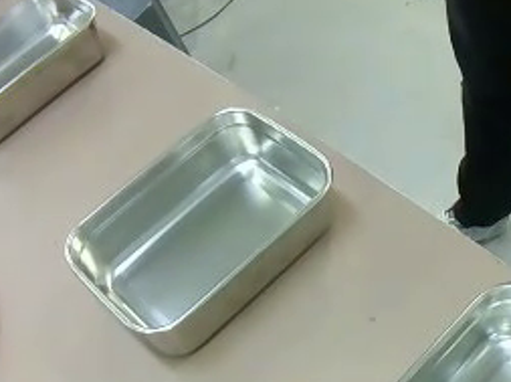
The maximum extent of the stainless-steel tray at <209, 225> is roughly 19.1 centimeters.
